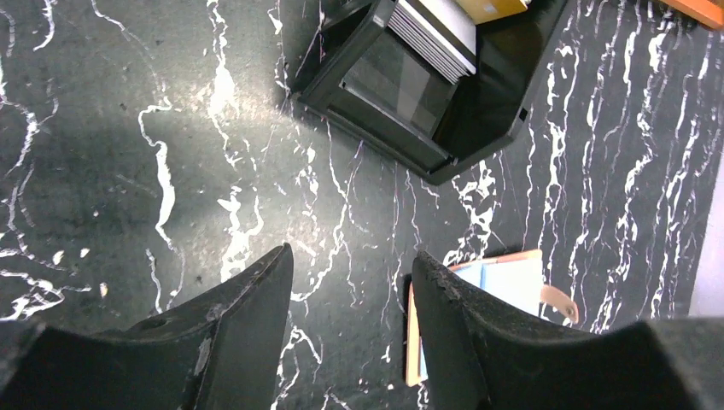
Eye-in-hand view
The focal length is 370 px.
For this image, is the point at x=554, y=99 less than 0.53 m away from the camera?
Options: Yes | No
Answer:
Yes
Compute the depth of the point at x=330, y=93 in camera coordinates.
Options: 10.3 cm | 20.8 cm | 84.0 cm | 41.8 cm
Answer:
20.8 cm
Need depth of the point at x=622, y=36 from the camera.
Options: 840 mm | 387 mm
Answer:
387 mm
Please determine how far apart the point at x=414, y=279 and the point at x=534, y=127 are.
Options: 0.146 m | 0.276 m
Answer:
0.276 m
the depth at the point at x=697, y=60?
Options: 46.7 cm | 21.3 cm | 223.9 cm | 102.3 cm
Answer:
46.7 cm
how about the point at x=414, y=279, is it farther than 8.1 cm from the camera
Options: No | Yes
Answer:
Yes
